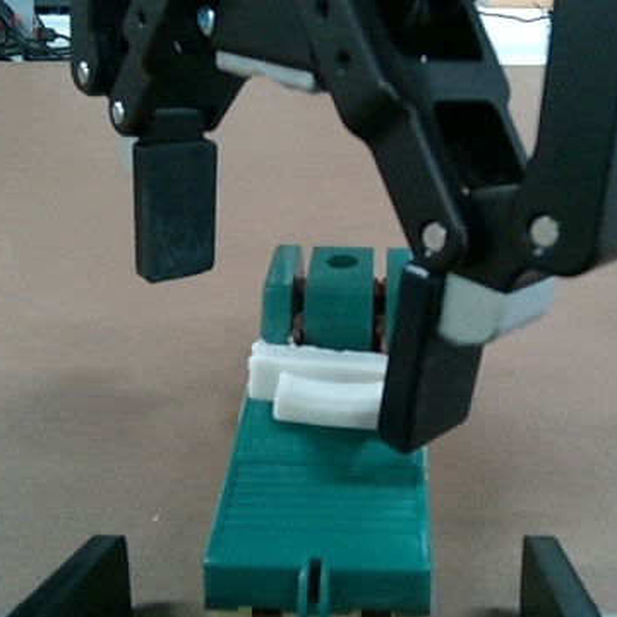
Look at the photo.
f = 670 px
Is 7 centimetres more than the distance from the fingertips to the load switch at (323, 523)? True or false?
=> true
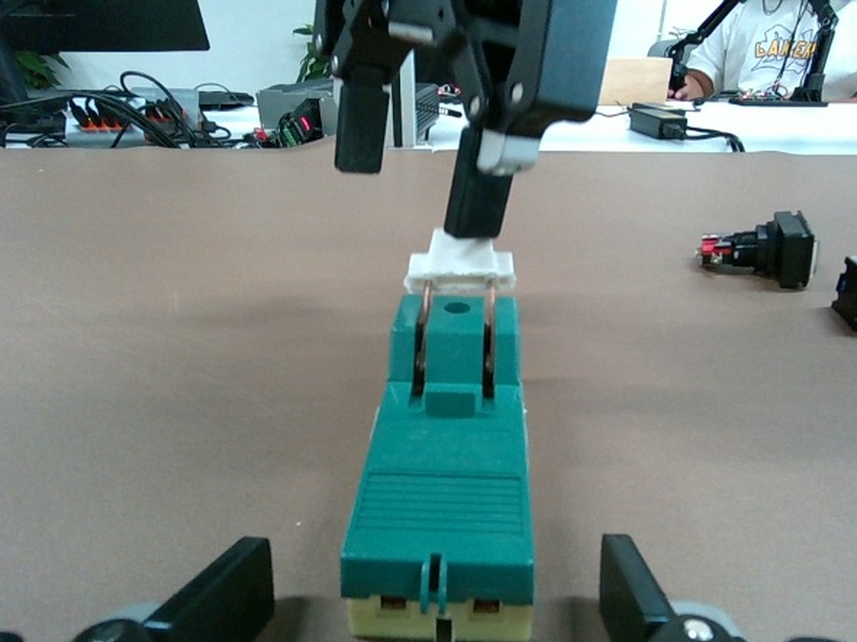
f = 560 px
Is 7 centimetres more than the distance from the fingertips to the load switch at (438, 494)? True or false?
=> true
